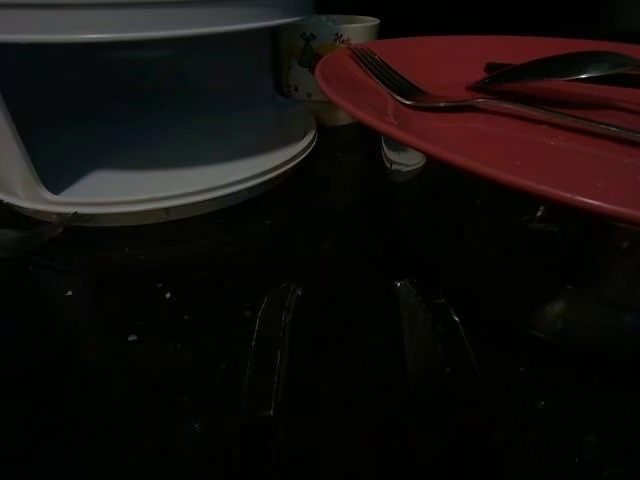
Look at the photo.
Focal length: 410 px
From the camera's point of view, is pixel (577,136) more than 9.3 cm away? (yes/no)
yes
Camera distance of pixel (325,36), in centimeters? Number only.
32.6
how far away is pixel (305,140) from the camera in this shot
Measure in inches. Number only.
11.5
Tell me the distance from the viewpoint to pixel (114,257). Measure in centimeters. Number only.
20.9
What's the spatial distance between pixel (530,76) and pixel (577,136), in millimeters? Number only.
57
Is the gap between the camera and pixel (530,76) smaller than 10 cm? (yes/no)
no
